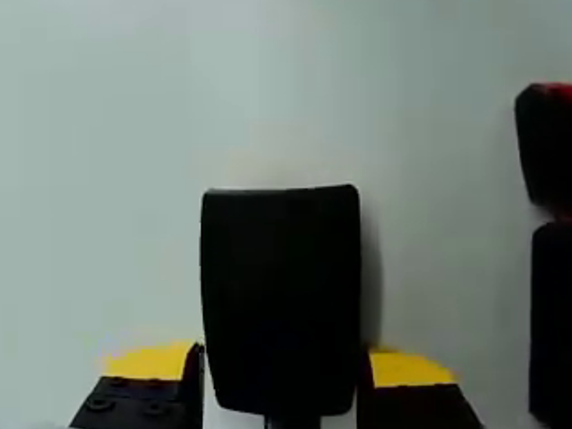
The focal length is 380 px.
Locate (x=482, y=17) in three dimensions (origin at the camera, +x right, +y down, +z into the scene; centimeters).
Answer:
(9.7, -9.2, 15.0)

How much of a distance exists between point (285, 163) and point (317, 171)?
13 mm

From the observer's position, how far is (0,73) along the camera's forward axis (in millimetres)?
196

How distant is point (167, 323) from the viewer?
0.148 metres

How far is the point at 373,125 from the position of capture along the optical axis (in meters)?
0.149

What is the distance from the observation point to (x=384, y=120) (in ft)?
0.487

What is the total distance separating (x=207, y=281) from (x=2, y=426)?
0.179m

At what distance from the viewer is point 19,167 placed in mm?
176

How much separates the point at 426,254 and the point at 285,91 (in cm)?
8.9

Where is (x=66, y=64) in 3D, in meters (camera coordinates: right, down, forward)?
(-0.129, -0.084, 0.184)

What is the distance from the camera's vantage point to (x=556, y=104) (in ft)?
0.357

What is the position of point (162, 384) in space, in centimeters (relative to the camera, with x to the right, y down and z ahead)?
(-3.0, 4.3, 8.5)

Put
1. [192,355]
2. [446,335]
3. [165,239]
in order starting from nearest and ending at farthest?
[192,355] < [446,335] < [165,239]

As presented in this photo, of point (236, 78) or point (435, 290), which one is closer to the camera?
point (435, 290)

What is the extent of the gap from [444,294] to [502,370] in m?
0.041

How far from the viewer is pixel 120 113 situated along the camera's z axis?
17.0 cm

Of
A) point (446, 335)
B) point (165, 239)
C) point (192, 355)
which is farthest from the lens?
point (165, 239)

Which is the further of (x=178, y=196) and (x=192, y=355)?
(x=178, y=196)

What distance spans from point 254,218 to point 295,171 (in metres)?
0.040

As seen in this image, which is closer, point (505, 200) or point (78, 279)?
point (505, 200)

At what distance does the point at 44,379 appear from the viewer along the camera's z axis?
0.153m

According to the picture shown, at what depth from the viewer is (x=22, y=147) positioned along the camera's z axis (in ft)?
0.585

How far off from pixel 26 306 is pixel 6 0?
24.7 cm
